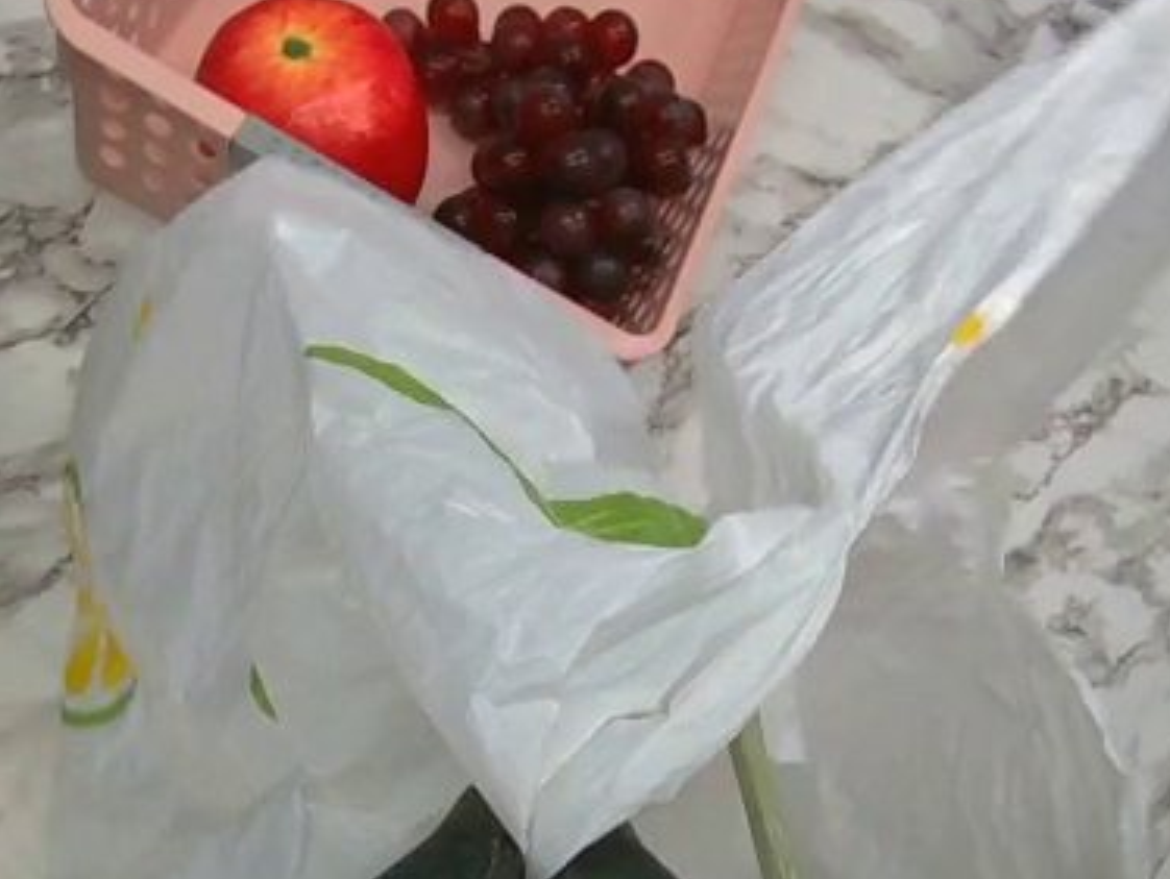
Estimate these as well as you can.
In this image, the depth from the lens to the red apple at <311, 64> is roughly 15.0 in.
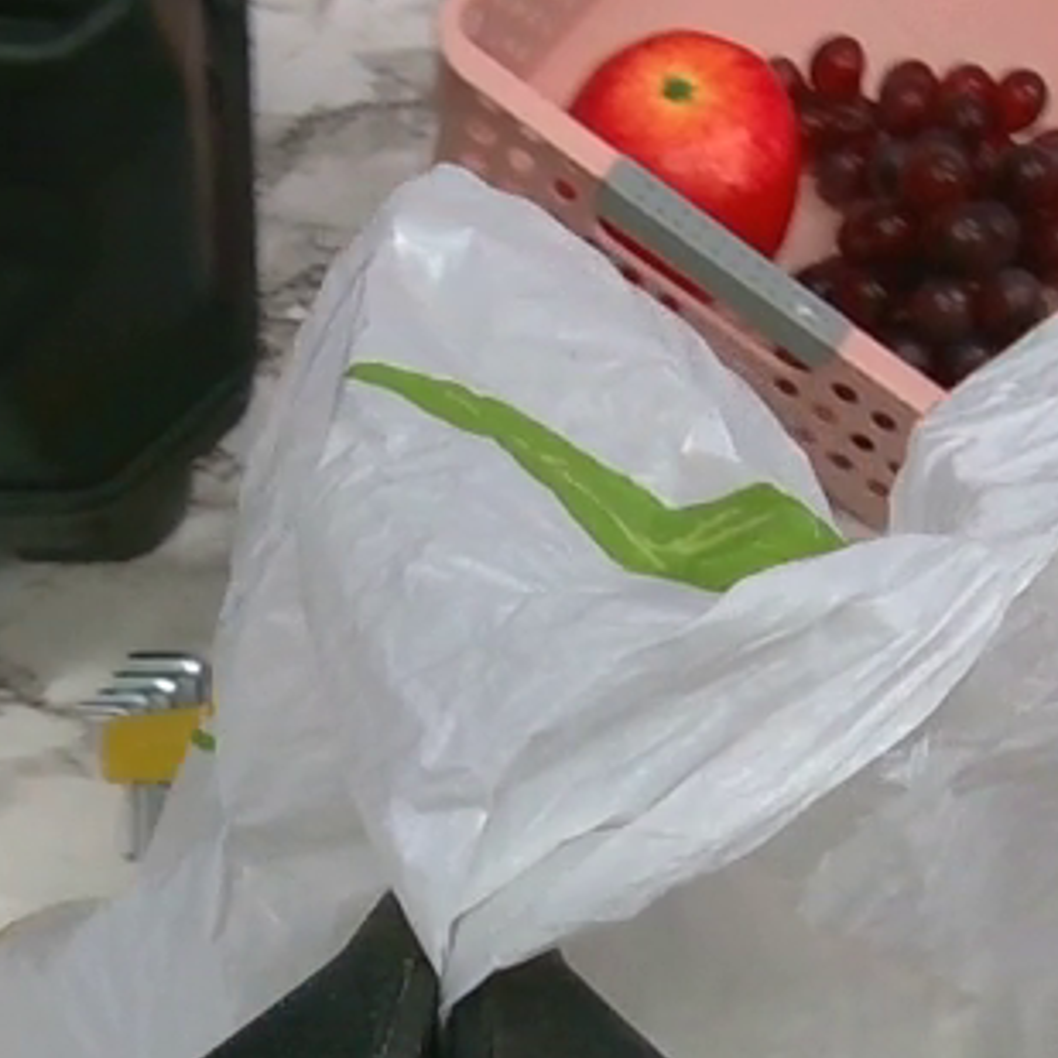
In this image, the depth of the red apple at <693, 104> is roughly 15.2 in.
